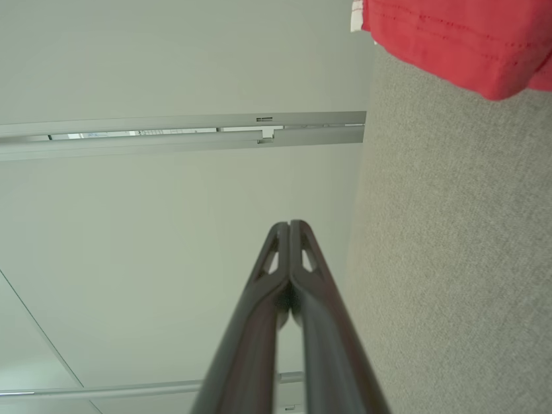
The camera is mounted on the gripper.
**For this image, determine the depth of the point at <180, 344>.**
1091 mm

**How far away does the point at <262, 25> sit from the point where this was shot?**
610 mm

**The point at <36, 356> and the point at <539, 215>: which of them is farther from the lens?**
the point at <36, 356>

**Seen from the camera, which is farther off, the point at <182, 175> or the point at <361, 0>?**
the point at <182, 175>

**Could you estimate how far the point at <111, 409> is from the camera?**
1251 mm

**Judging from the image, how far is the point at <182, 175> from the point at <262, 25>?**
358 mm

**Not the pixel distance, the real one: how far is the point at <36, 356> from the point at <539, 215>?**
1368 mm

